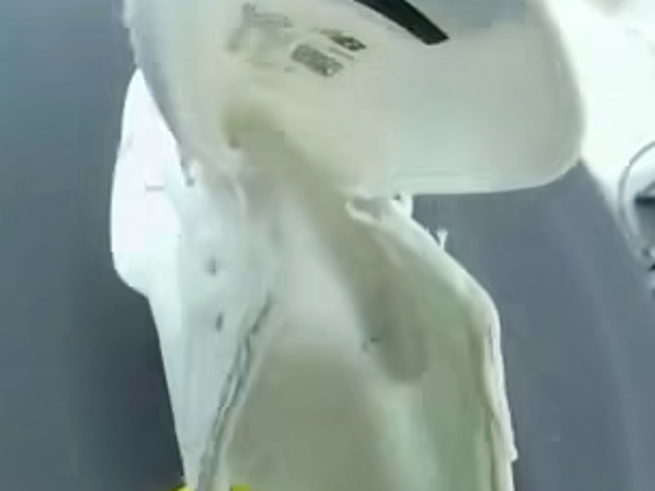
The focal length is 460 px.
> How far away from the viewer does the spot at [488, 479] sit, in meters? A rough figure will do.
0.16 meters
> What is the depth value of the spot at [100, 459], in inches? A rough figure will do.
6 inches
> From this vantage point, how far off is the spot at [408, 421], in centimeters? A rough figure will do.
17 centimeters
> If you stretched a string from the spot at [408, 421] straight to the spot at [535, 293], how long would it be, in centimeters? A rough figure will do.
10 centimeters
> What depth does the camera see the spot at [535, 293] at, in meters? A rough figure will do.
0.22 meters
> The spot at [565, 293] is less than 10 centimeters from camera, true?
no
